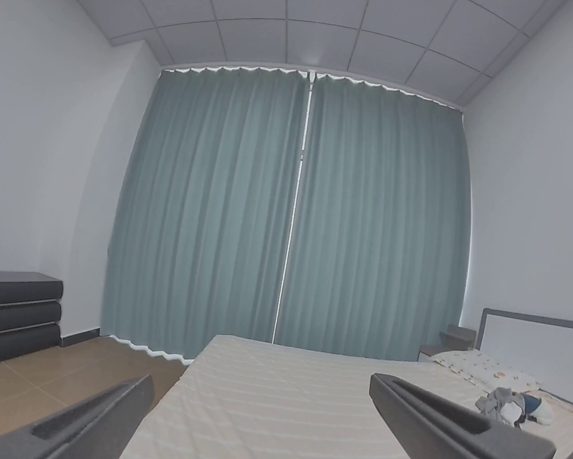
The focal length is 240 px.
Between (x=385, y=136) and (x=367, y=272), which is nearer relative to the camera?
(x=367, y=272)

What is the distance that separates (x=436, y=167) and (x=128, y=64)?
299.5cm

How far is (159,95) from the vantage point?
7.023 feet

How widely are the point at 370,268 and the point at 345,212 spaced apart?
0.50 m

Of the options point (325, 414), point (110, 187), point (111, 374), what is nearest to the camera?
point (325, 414)

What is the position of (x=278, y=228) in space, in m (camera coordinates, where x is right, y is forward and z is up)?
(-0.067, 1.921, 0.006)

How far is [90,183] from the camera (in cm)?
154.0

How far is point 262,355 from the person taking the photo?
118.0cm

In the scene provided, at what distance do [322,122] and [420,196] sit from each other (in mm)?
1099

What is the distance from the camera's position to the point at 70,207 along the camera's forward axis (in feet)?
4.56

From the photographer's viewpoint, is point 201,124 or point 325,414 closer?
point 325,414

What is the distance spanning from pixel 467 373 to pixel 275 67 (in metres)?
3.00

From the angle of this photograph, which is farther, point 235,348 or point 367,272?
point 367,272

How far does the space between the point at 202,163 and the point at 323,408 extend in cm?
200.5

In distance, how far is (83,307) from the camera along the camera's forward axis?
4.901ft

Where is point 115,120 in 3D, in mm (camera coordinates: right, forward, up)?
(-1467, 1698, 1020)

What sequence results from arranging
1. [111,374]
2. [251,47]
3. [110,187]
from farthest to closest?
[251,47]
[110,187]
[111,374]

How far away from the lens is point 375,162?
2049 mm

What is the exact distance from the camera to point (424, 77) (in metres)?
1.98

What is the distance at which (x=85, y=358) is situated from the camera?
1.19m

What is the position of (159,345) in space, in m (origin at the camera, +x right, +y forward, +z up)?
(-1.107, 1.706, -0.993)

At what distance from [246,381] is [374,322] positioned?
1.34 m

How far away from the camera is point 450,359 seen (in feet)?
4.32
